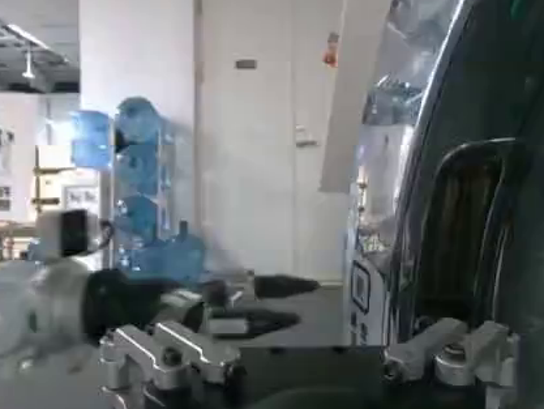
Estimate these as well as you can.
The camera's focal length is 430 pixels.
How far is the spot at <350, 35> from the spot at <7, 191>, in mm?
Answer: 3074 millimetres
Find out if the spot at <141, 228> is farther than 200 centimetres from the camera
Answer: yes
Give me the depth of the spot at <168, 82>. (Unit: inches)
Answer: 134.0 inches
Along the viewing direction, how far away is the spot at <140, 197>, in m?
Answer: 3.361 metres
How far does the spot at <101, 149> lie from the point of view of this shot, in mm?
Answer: 3240 millimetres
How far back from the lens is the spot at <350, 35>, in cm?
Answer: 126.0 centimetres
